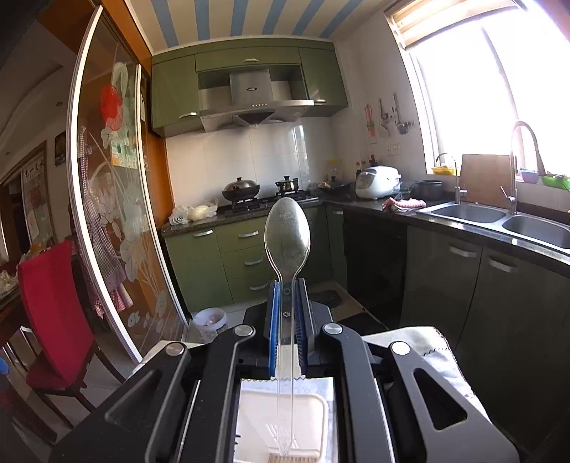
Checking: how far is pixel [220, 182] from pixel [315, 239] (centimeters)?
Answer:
around 104.2 centimeters
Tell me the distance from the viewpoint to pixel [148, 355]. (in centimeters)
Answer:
around 36.9 centimeters
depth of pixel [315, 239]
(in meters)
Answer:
around 1.752 meters
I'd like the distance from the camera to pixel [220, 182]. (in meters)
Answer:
around 1.994 meters
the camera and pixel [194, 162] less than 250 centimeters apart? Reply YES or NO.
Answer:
YES
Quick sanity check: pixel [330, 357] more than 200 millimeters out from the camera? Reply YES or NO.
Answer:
NO
